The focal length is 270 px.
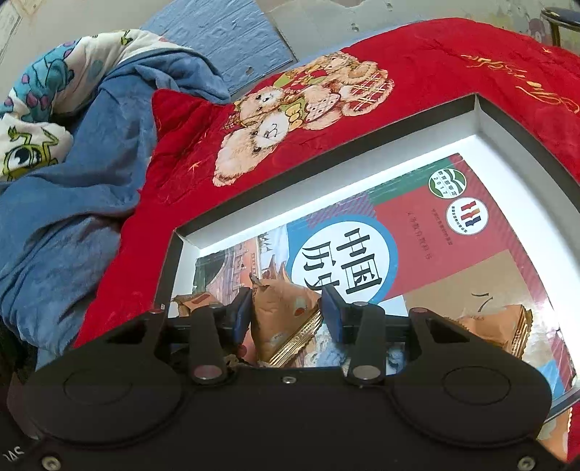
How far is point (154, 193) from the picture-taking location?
46.6 centimetres

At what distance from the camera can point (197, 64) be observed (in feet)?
1.810

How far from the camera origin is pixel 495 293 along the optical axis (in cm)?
11.2

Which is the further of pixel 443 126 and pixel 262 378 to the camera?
pixel 443 126

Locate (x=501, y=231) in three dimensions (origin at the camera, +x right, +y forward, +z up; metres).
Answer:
(0.132, 0.128, -0.002)

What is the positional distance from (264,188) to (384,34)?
46.7 cm

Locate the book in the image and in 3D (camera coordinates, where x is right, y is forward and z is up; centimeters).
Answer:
[453, 232], at (10.4, 14.8, -0.3)

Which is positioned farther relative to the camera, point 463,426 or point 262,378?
point 262,378

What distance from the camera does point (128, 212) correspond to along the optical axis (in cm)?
45.5

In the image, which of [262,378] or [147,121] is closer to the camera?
[262,378]

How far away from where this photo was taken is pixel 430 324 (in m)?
0.077

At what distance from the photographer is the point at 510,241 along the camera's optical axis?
0.121 m

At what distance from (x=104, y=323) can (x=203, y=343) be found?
1.072 ft

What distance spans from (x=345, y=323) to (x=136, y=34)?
801mm

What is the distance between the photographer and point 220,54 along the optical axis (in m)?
0.697

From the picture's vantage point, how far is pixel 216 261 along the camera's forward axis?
248 millimetres

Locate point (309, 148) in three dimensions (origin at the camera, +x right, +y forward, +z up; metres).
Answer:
(0.024, 0.302, 0.091)

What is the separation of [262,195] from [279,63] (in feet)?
2.285
